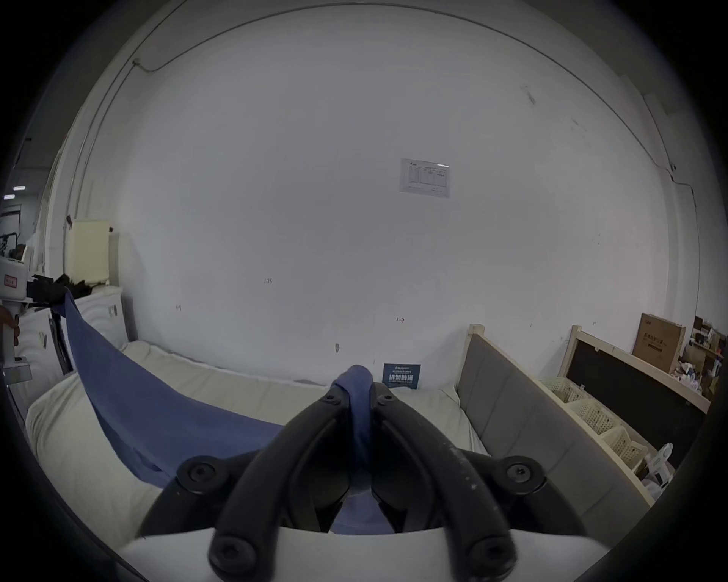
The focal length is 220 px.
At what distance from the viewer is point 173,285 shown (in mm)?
941

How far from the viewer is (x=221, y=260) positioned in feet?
2.995

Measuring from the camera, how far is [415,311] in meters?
0.932

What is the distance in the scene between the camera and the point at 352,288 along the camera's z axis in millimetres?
923

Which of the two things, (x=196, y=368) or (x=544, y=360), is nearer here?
(x=196, y=368)

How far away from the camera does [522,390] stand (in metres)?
0.453

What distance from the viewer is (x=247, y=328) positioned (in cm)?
96.0

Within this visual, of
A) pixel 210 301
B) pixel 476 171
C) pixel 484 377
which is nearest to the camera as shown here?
pixel 484 377

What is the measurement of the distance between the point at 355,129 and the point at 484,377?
1170mm

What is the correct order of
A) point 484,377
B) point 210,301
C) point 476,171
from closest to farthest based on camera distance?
point 484,377 → point 476,171 → point 210,301

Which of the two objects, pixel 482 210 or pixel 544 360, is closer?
pixel 482 210

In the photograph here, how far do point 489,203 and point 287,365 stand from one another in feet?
4.086

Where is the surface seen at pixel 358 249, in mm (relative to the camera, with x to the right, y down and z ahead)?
(-24, -176, 897)

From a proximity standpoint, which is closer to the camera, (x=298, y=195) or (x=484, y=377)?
(x=484, y=377)

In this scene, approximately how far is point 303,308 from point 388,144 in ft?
2.742

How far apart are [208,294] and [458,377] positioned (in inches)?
52.08

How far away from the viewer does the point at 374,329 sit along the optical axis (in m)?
0.949

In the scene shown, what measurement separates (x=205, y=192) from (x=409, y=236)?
3.502ft

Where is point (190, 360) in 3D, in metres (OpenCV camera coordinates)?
(-0.964, 0.382, 0.902)

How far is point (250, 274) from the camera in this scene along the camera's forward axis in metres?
0.921

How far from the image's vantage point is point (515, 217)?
84.6cm

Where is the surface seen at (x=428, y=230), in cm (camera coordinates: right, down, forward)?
(27.5, -26.1, 87.6)

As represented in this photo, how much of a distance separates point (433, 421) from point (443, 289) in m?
0.554
